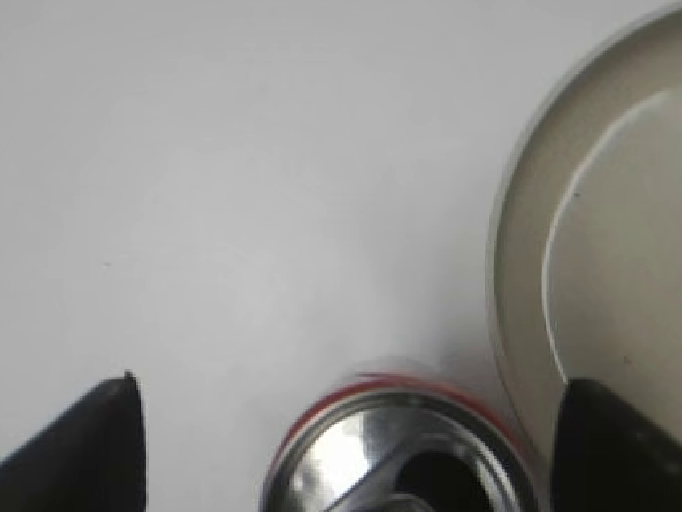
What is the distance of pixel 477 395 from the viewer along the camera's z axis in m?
0.256

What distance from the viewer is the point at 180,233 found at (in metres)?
0.271

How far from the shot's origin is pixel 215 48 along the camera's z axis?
0.277m

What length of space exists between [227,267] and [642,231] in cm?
13.6

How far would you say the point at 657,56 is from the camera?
0.812 feet

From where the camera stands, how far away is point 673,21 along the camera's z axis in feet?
0.798

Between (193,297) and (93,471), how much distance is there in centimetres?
17.0

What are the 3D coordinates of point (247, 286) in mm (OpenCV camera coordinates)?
(-32, 10, 267)

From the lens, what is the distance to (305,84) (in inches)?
10.75

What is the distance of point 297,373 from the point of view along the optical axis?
0.263 meters

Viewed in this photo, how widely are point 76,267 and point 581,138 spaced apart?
174mm

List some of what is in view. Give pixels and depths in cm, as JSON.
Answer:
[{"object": "plate", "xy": [530, 191], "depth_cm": 25.0}]

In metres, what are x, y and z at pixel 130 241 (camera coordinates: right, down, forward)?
(-0.073, -0.005, 0.272)

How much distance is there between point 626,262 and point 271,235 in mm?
116

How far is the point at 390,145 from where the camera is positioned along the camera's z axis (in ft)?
0.880
